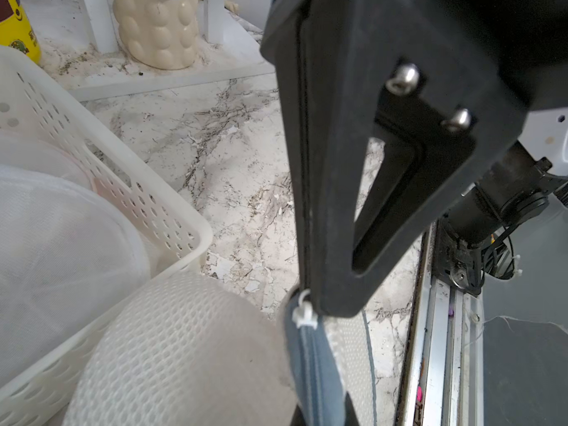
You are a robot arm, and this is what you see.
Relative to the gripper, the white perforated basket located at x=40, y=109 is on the left.
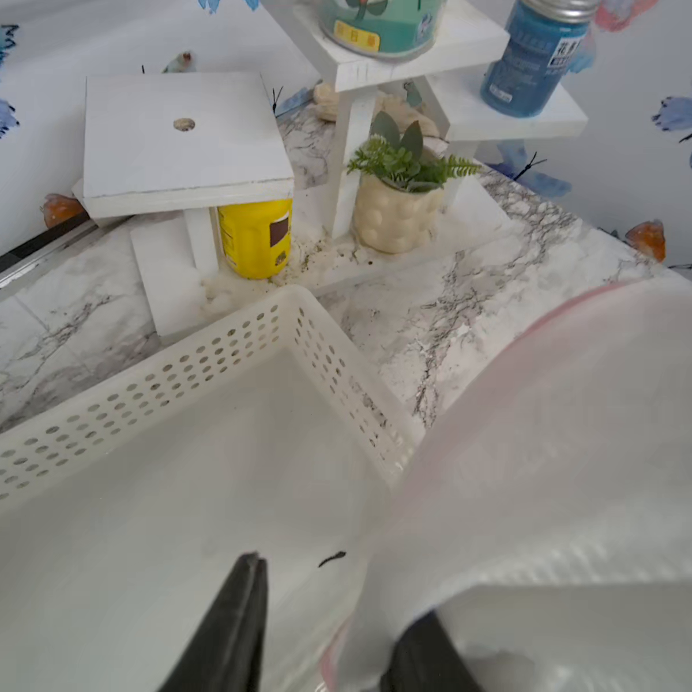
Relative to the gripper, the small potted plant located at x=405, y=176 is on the right.
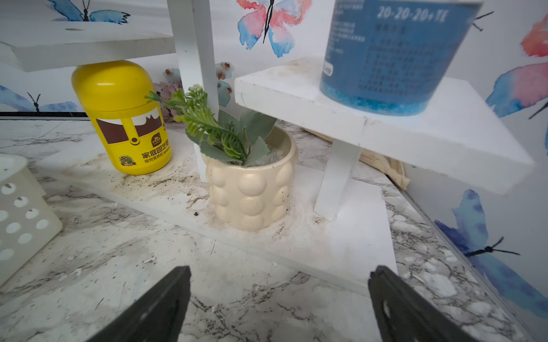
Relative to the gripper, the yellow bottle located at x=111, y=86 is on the left.
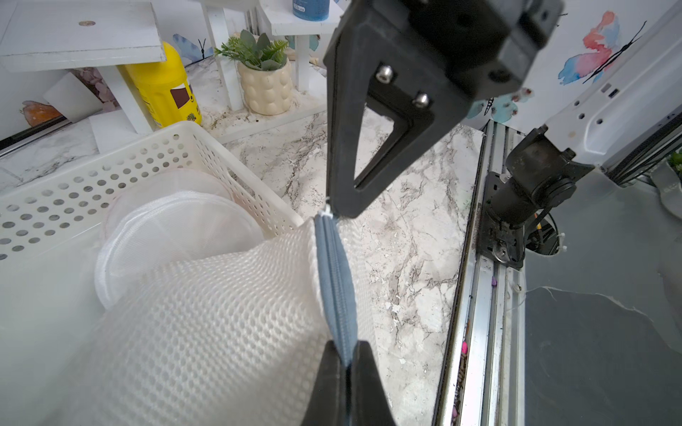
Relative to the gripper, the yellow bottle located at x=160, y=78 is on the left.
